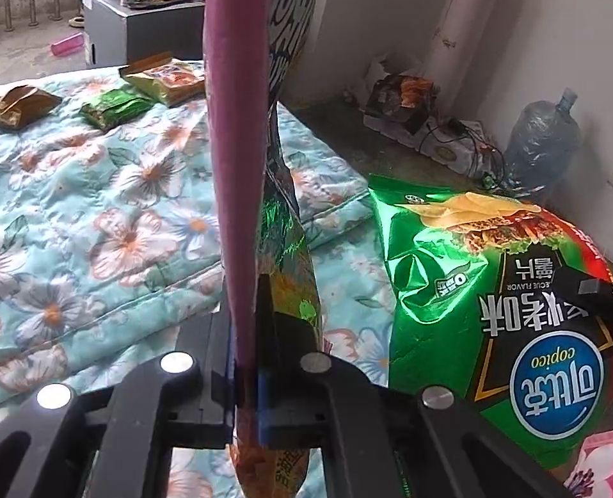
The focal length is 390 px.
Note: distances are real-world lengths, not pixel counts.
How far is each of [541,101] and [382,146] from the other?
0.680m

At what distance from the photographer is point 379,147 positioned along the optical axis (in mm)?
1420

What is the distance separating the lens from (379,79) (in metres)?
1.478

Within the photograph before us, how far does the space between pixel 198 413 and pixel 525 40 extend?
1679 millimetres

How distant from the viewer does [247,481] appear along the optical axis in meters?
0.101

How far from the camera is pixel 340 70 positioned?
1.461 metres

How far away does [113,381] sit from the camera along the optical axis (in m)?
0.215

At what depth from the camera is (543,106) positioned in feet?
3.981

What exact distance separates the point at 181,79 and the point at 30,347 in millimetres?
361

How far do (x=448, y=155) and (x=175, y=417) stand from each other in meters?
1.507

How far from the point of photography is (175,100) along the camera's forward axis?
16.21 inches

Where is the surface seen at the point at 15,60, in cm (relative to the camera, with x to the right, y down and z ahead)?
(-132.5, -83.6, 128.5)

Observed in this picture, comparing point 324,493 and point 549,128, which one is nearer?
point 324,493

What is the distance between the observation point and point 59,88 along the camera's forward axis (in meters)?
0.381

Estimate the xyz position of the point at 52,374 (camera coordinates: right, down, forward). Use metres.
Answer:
(-0.154, 0.086, 0.202)

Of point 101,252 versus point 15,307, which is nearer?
point 15,307

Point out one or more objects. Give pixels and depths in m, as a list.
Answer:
- flat pink foil snack bag [238, 53]: 0.049 m

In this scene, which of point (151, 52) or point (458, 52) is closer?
point (151, 52)
